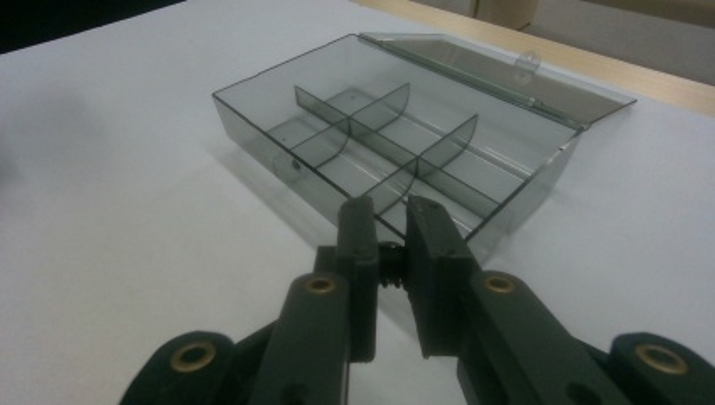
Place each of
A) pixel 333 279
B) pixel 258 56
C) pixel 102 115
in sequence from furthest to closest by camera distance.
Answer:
pixel 258 56 → pixel 102 115 → pixel 333 279

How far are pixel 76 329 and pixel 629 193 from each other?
311 millimetres

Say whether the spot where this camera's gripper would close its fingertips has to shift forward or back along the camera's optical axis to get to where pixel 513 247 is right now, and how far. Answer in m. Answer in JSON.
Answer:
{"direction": "forward", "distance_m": 0.084}

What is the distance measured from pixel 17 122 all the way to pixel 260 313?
0.976 ft

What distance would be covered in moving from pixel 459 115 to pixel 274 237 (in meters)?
0.156

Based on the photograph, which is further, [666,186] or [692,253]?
[666,186]

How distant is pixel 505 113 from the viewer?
231 mm

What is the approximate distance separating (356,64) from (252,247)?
0.177m

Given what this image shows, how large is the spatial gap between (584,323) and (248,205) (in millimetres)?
189

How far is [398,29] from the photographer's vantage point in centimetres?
39.1

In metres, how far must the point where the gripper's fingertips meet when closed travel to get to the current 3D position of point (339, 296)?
0.046

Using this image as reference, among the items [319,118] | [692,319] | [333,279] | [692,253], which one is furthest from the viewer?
[319,118]

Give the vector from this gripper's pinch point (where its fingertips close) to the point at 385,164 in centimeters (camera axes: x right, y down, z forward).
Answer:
(1.0, -3.4, 12.7)

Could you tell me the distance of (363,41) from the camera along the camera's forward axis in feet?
0.932

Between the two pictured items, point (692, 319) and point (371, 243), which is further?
point (692, 319)

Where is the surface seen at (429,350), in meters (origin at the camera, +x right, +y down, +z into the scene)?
(0.016, 0.032, 0.081)

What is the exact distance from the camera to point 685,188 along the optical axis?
0.718ft

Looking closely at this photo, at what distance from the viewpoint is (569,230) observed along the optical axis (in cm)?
20.2

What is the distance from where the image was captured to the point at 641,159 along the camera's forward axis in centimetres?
23.7

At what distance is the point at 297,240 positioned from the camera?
0.206 meters

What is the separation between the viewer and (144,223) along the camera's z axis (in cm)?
22.1

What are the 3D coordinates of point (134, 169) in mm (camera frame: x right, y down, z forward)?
(-156, -24, 256)

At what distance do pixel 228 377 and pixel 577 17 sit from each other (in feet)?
8.183

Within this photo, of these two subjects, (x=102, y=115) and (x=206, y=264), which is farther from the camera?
(x=102, y=115)

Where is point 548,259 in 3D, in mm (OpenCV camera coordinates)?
(101, 29, 190)

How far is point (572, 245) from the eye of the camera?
0.640 ft

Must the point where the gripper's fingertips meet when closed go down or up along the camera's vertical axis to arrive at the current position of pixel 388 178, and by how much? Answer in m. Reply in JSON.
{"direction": "up", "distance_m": 0.022}
